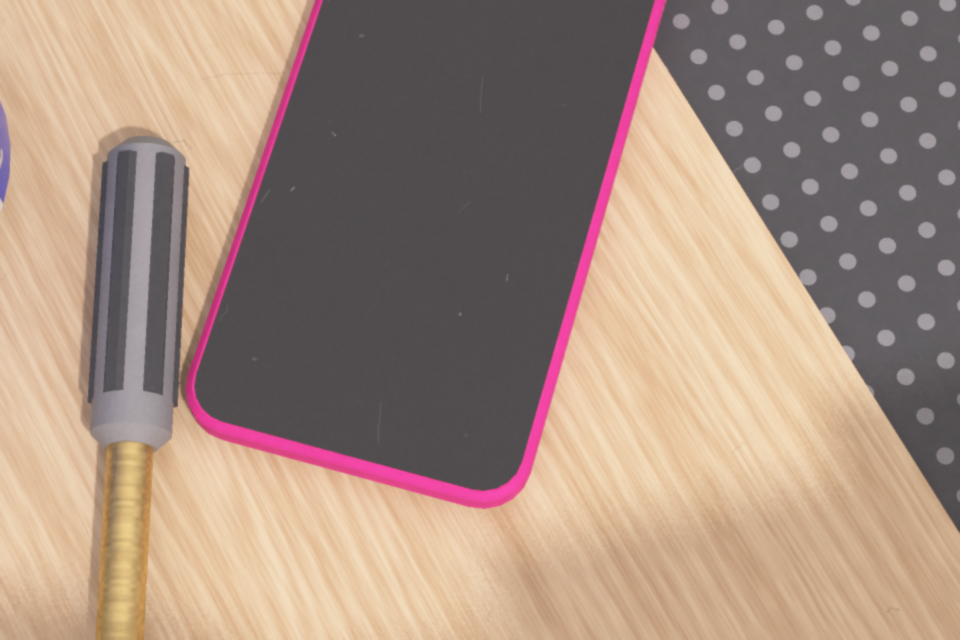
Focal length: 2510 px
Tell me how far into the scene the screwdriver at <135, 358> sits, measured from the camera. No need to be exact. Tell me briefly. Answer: Looks like 522 mm.
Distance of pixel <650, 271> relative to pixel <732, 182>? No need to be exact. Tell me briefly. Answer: Roughly 28 mm.
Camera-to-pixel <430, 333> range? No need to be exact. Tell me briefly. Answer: 534 mm from the camera.
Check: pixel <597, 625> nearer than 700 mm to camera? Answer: yes
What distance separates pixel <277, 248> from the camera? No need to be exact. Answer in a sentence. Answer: I'd say 541 mm.
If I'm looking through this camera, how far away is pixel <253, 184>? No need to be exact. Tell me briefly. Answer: Roughly 547 mm.
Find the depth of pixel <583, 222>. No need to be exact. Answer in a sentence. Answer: The camera is 543 mm from pixel <583, 222>.
